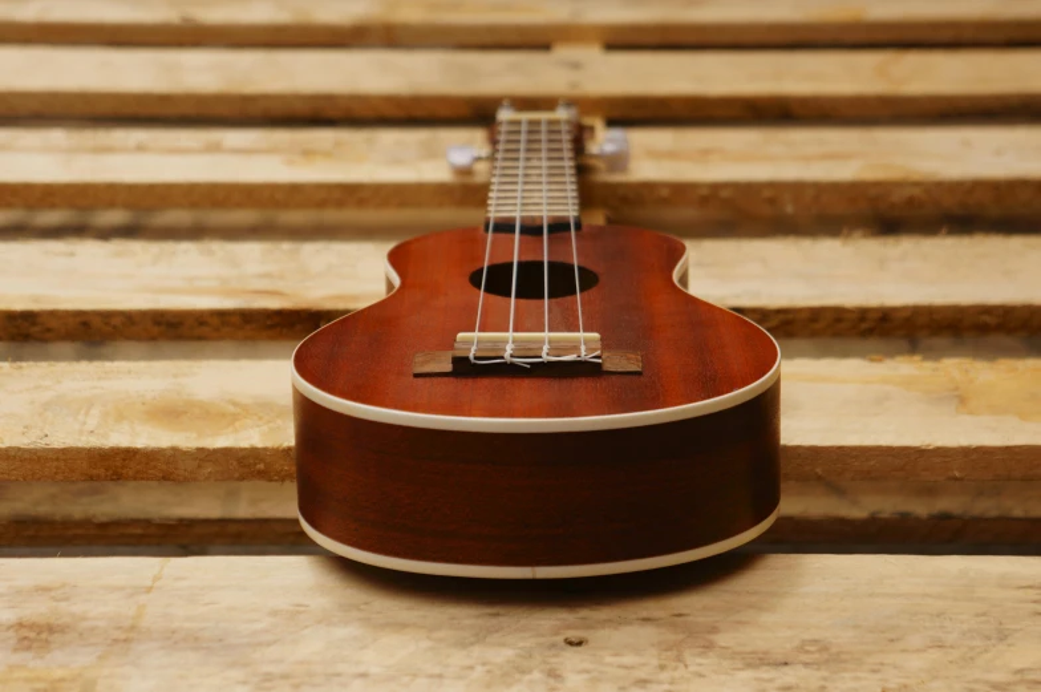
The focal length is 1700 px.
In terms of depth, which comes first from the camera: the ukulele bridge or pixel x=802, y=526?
The ukulele bridge

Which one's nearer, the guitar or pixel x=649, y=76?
The guitar

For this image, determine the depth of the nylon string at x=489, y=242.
74.0 centimeters

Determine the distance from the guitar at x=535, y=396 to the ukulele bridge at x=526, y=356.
2.6 centimeters

